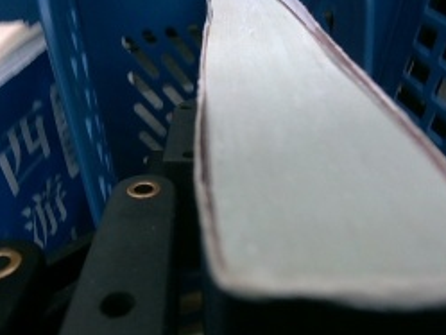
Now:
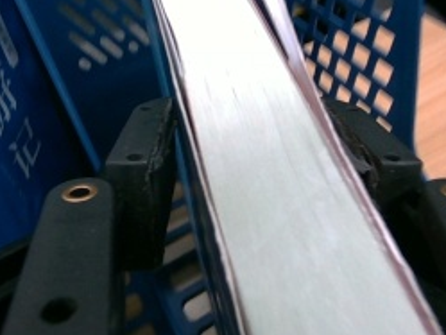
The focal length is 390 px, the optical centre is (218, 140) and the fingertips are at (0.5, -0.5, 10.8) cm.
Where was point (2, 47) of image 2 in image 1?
[66, 160]
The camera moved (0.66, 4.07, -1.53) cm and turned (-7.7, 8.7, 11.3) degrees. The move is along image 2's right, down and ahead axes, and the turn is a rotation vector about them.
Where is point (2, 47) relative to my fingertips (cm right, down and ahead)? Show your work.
In image 1: (66, 160)
Lens distortion: small
Without the rotation = (66, 160) rotated by (7.7, -8.7, -11.3) degrees = (-4, 145)
Parallax in y = 145 - 47 = 98 px
Pixels from centre = 145 - 140 = 5 px
Depth = (focal length · move down - pixels from centre · move ahead) / parallax = (390 · 4.07 - 5 · (-1.53)) / 98 = (1587.3 - (-7.65)) / 98 = 1594.95 / 98 = 16.3 cm
Right of the camera = (x - centre x) · depth / focal length = (2 - 218) · 16.3 / 390 = -9.0 cm
Down from the camera = (y - centre y) · depth / focal length = (47 - 140) · 16.3 / 390 = -3.9 cm
From the fingertips = (right, down, depth) - fingertips = (-9.0, -3.9, 16.3) - (0.5, -0.5, 10.8) = (-9.5, -3.4, 5.5) cm
Between the fingers? no
